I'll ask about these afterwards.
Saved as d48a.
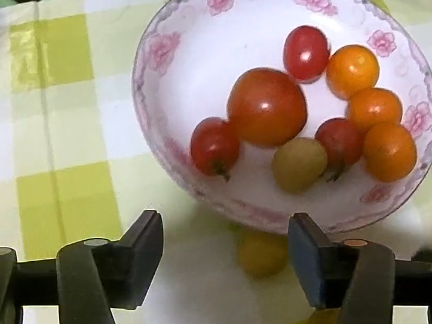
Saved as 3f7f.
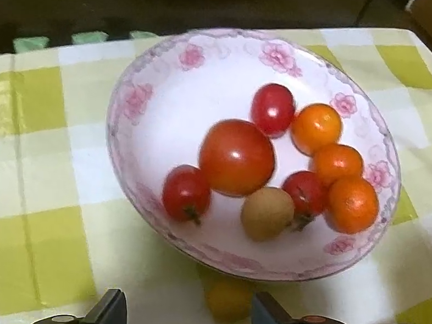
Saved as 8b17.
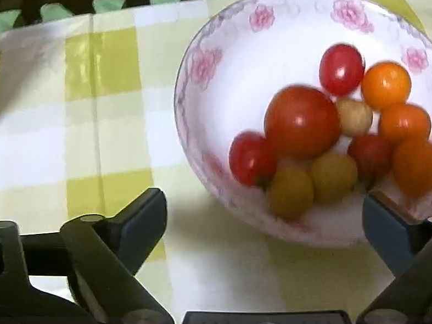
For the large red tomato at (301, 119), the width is 4.3 centimetres.
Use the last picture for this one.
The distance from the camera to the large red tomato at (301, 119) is 22.4 centimetres.
